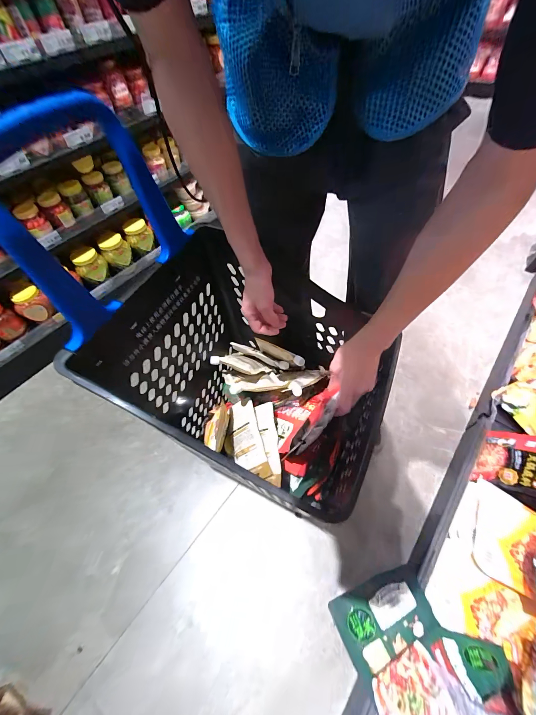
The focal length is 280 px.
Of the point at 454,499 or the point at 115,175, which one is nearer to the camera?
the point at 454,499

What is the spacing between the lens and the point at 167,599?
0.740 metres

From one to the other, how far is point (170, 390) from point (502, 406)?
888mm

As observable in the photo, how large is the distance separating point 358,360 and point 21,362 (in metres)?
1.262

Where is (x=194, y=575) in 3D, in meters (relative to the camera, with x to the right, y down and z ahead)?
(-0.200, 0.591, 0.759)

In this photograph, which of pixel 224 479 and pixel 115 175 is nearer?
pixel 224 479

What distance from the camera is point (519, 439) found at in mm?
689

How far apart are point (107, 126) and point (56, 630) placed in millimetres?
1132

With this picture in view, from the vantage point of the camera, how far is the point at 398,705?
0.454m

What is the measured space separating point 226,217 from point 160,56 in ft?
0.544

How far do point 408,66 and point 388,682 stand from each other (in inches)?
36.65

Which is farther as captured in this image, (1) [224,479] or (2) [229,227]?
(1) [224,479]

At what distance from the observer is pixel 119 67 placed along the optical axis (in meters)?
0.993

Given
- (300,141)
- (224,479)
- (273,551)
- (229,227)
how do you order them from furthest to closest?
(224,479) → (273,551) → (300,141) → (229,227)

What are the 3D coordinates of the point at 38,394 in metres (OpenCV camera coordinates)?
(-0.941, 0.150, 1.149)

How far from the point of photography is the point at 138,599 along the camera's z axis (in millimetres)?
744

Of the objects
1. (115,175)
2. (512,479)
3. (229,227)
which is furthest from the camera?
(115,175)

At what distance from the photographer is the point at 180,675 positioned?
65.6cm

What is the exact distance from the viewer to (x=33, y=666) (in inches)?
27.17

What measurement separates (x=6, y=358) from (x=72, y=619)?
87.3 centimetres

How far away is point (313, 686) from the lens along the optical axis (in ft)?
2.084

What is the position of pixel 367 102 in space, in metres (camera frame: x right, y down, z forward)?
(0.140, -0.358, 0.394)

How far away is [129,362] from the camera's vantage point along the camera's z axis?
48.4 centimetres
